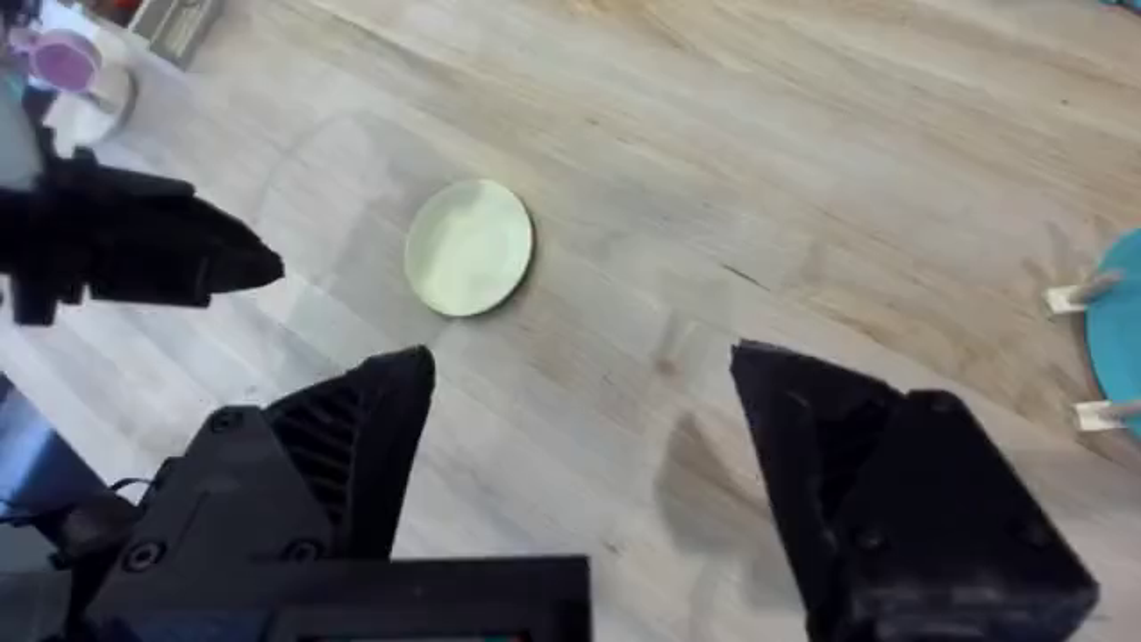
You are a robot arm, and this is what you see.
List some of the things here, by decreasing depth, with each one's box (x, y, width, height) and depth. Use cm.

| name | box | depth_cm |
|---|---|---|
| purple cup | [27, 30, 75, 65] | 65.2 |
| small white plate | [405, 180, 130, 137] | 53.3 |
| wooden clothespin | [1045, 269, 80, 47] | 37.6 |

